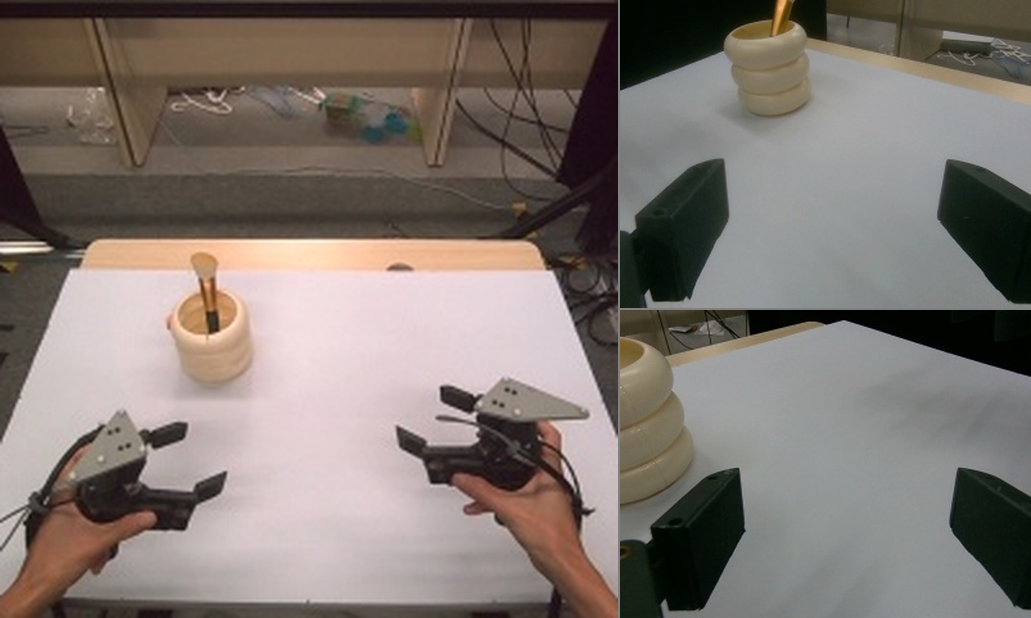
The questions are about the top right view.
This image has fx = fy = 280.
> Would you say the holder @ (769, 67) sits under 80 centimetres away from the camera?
Yes.
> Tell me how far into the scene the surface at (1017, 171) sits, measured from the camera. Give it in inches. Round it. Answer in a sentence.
The z-distance from the camera to the surface at (1017, 171) is 11 inches.
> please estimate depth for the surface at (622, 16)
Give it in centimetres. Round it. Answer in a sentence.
The camera sees the surface at (622, 16) at a depth of 62 centimetres.
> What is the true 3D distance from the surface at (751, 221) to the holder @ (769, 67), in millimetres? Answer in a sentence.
The surface at (751, 221) and the holder @ (769, 67) are 182 millimetres apart.
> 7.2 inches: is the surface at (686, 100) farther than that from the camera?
Yes.
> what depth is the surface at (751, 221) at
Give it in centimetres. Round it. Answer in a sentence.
The z-distance from the camera to the surface at (751, 221) is 24 centimetres.
